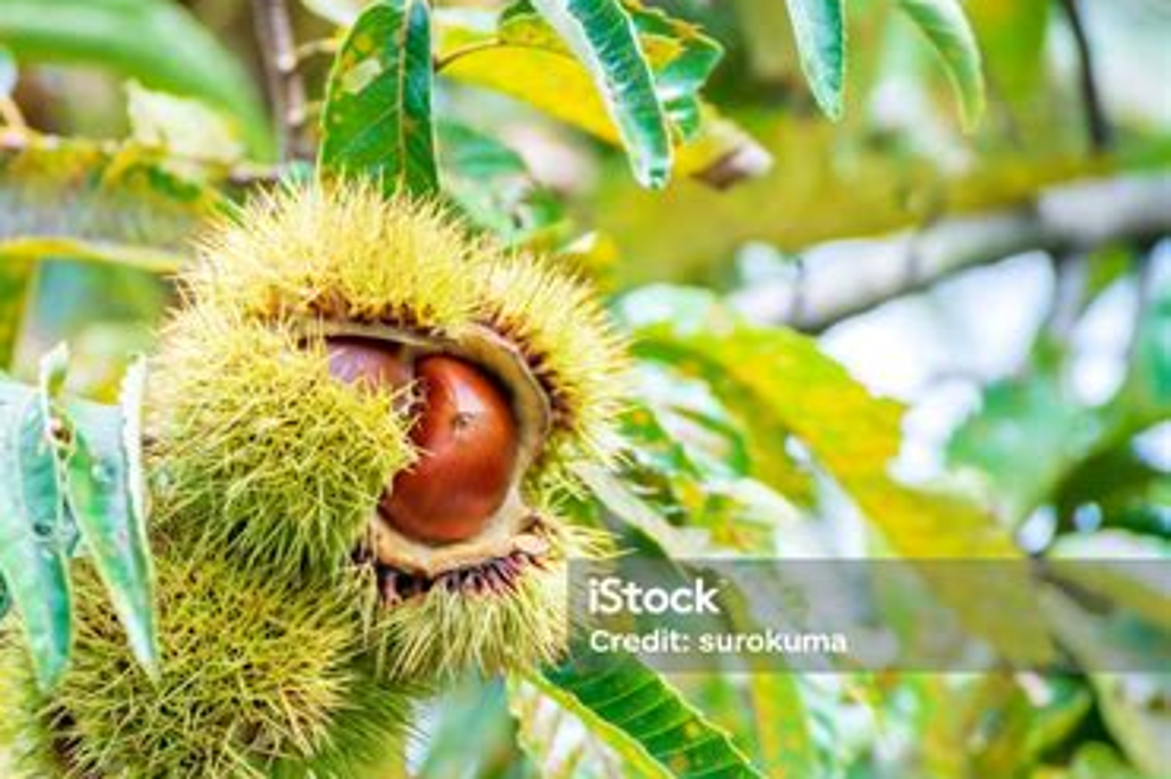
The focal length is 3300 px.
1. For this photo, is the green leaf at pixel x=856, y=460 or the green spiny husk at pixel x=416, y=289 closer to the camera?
the green spiny husk
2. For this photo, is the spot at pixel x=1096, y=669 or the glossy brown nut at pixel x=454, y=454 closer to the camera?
the glossy brown nut at pixel x=454, y=454
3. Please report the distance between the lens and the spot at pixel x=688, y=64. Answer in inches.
22.0 inches
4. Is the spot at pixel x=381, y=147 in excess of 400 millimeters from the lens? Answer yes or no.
yes
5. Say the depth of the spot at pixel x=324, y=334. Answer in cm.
52.1 centimeters
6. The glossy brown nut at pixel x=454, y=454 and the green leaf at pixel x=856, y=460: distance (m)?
0.164 meters
